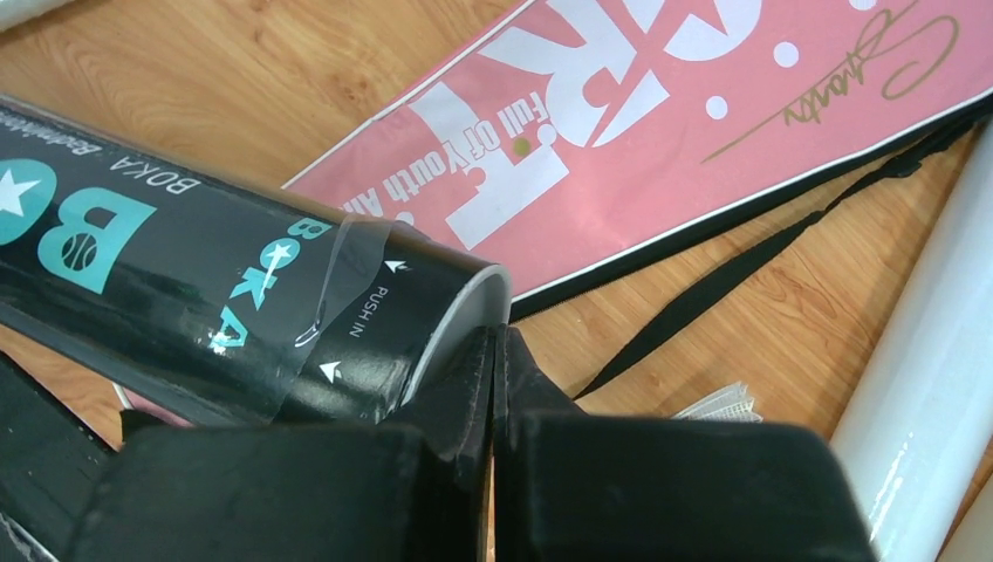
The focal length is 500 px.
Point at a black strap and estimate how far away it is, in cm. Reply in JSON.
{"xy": [705, 293], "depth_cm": 33.2}
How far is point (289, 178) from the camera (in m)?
0.328
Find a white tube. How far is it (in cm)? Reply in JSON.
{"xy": [915, 427], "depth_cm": 28.7}
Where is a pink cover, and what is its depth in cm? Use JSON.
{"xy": [622, 114], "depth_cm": 32.5}
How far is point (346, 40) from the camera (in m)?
0.335
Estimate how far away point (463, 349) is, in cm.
12.2
